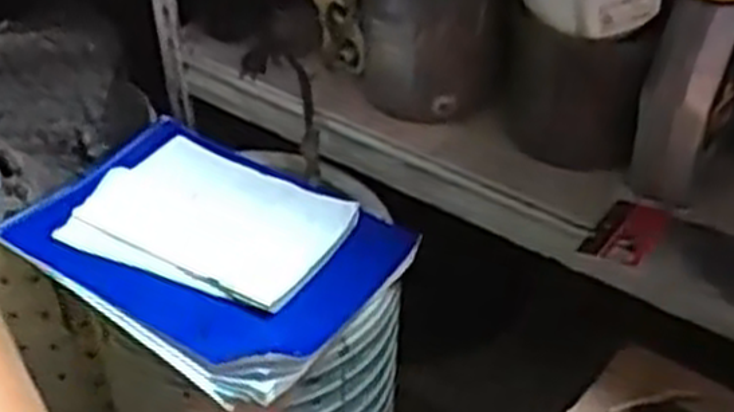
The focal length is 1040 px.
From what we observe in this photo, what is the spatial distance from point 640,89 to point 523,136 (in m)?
0.122

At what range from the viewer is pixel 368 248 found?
3.012ft

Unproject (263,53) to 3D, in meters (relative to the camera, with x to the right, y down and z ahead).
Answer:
(-0.105, -0.156, 1.062)

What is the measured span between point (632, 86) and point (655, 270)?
0.535 ft

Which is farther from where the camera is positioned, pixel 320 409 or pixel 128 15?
pixel 128 15

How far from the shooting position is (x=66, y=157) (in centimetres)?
105.2

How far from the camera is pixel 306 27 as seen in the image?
3.501ft

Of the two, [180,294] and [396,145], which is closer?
[180,294]

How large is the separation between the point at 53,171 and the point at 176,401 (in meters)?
0.282

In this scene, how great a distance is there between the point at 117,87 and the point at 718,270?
0.630 m

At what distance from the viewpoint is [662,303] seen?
83.3cm

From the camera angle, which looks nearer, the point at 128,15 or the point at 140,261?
the point at 140,261

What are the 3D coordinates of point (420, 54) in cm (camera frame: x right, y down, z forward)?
(4.9, -13.9, 95.8)

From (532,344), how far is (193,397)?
380mm

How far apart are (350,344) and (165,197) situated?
8.78 inches

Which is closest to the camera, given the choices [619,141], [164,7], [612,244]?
[612,244]

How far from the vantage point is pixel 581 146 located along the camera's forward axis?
93.2 centimetres

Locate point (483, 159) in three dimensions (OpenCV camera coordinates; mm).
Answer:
(105, -42, 936)

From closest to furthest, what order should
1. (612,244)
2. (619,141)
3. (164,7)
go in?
(612,244), (619,141), (164,7)

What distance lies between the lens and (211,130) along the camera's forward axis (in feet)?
3.698

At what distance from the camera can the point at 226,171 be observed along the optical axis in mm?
1005

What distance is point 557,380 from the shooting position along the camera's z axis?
1.088 meters

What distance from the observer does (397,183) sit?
38.90 inches
